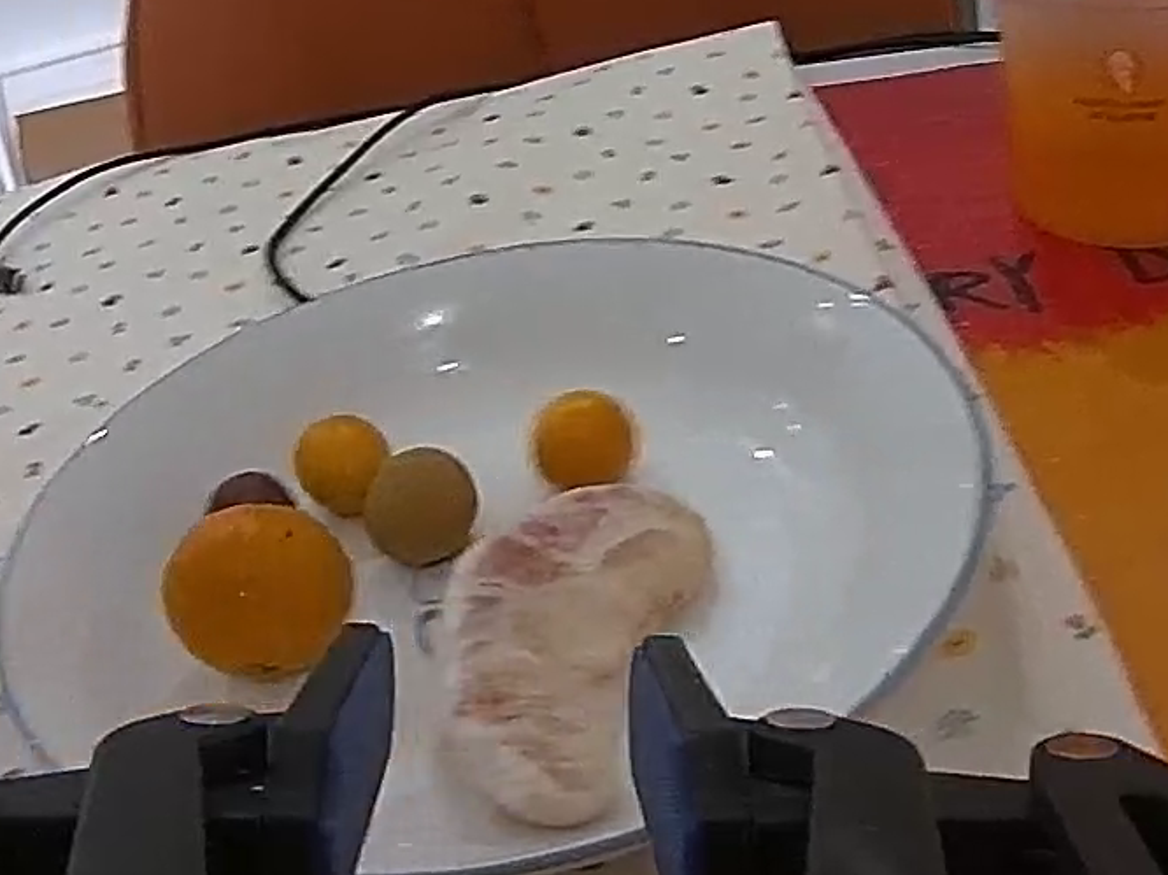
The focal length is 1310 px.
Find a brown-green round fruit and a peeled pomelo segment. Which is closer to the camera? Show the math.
Brown-green round fruit: at (420, 505), depth ≈ 29.5 cm
Peeled pomelo segment: at (567, 646), depth ≈ 24.8 cm
Depths: 24.8 < 29.5
Closer to the camera: peeled pomelo segment
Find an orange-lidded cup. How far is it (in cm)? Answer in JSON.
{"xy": [1116, 51], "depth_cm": 34.6}
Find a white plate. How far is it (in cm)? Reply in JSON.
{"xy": [835, 330], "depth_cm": 29.9}
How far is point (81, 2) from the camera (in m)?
1.763
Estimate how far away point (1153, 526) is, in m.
0.271
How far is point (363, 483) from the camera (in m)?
0.306
